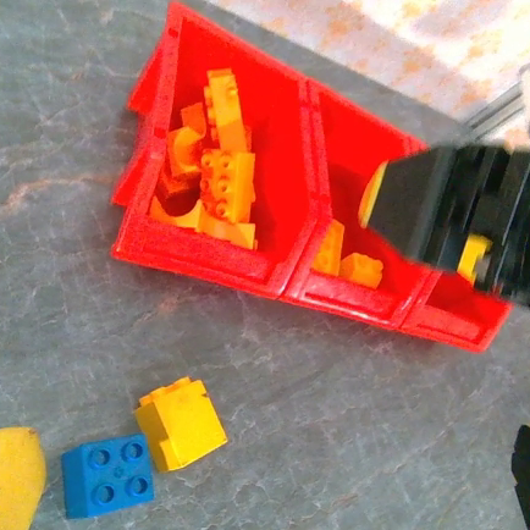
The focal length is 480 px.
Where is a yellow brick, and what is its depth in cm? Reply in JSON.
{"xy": [181, 423], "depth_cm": 26.0}
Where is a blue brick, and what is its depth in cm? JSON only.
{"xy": [108, 475], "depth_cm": 22.2}
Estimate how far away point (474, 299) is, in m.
0.47
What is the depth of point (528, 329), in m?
0.60
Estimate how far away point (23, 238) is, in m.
0.28
